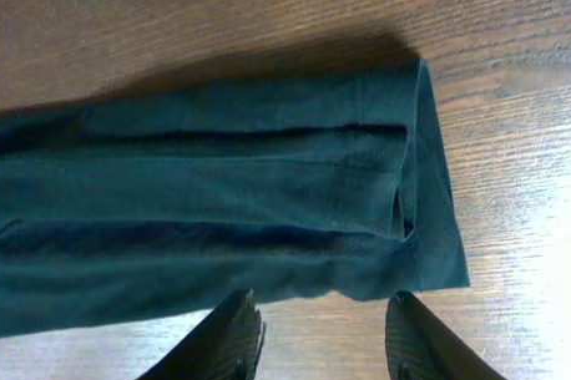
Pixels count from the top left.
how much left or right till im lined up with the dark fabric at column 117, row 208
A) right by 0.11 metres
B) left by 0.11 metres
B
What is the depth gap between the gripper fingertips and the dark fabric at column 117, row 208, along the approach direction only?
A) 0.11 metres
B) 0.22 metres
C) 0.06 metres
A
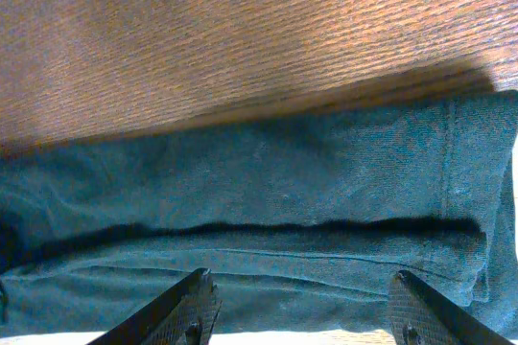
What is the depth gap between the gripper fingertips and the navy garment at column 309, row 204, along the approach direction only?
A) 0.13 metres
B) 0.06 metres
B
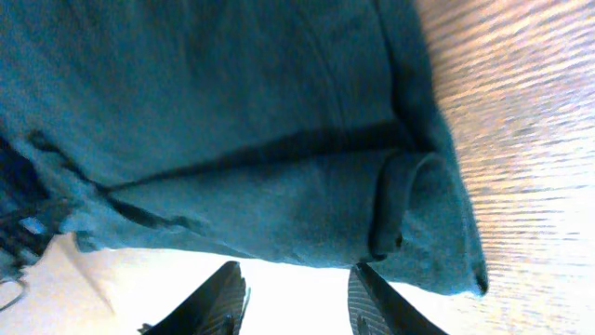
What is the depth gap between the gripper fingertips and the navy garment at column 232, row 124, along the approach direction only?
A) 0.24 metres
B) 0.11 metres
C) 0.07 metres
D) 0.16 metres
C
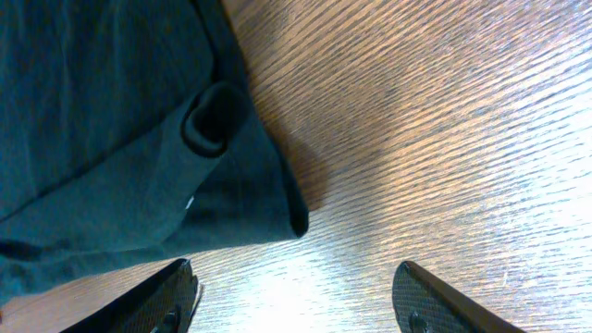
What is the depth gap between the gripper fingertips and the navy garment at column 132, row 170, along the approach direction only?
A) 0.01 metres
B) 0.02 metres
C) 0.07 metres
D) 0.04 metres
C
